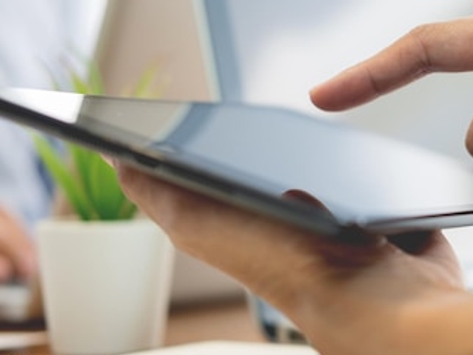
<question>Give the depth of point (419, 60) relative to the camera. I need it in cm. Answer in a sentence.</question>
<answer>The depth of point (419, 60) is 66.7 centimeters.</answer>
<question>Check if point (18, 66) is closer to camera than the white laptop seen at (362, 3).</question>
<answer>no</answer>
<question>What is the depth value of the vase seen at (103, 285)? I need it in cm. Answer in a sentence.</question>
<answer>The camera is separated from the vase seen at (103, 285) by 73.9 centimeters.</answer>
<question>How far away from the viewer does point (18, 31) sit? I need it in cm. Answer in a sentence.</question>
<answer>Point (18, 31) sits 162.2 centimeters from the camera.</answer>
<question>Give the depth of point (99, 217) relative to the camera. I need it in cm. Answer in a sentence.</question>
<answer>From where the picture was taken, point (99, 217) is about 75.8 centimeters away.</answer>
